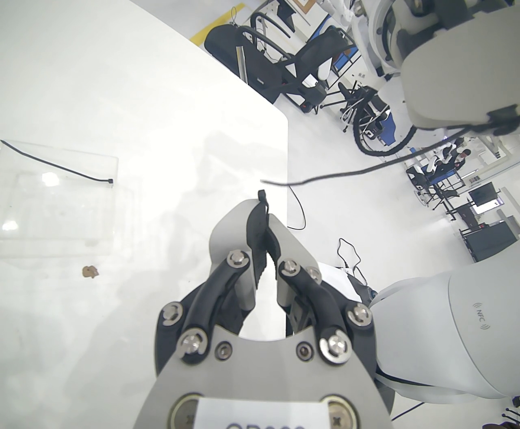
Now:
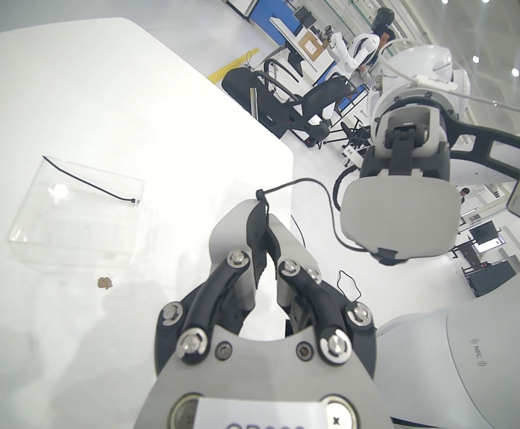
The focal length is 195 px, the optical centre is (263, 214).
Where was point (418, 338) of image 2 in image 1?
[419, 302]
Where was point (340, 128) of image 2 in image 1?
[338, 90]
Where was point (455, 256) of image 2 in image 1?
[453, 219]
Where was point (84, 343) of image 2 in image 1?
[76, 335]
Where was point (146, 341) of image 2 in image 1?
[142, 327]
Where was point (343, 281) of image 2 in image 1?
[343, 249]
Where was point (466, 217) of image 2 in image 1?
[466, 179]
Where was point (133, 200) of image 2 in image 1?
[110, 181]
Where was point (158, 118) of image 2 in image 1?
[131, 86]
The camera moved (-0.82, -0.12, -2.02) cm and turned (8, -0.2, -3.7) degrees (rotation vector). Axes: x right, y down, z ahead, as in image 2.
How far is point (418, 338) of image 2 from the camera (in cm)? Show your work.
Match in image 1: (419, 302)
Lens distortion: too large to triangulate
Depth by eye ~ 33.3 cm
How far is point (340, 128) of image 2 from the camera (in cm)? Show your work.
Match in image 1: (338, 90)
Lens distortion: small
Without the rotation = (338, 90) rotated by (-8, 0.2, 3.7) degrees = (340, 130)
Parallax in y = 130 - 128 = 2 px, too small to triangulate
Depth by eye ~ 348.8 cm
